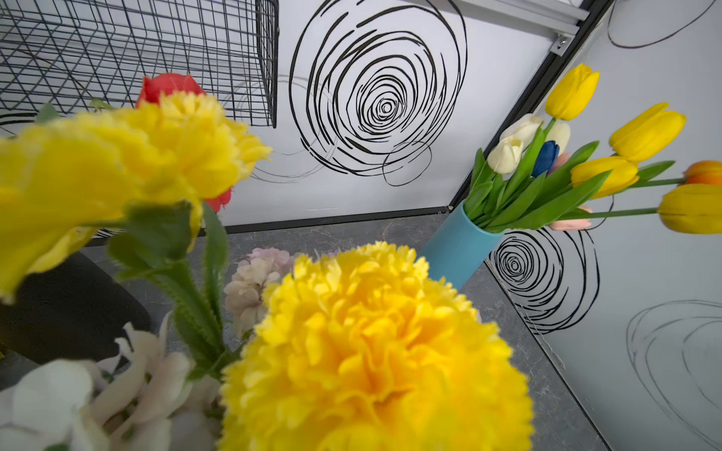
Question: How much more remote from the camera is the surface at (85, 39) than the surface at (184, 423) in centimeters? Answer in JSON.
Answer: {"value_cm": 19.6}

Question: Tell me which of the surface at (460, 262) and the surface at (453, 99) is more distant from the lens. Answer in JSON.
Answer: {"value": "surface at (453, 99)"}

Question: What is the depth value of the surface at (592, 325) in centimeters? Answer in JSON.
Answer: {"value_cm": 47.2}

Question: Check whether the distance from the camera to the surface at (557, 282) is below 80 cm. Answer in JSON.
Answer: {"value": true}

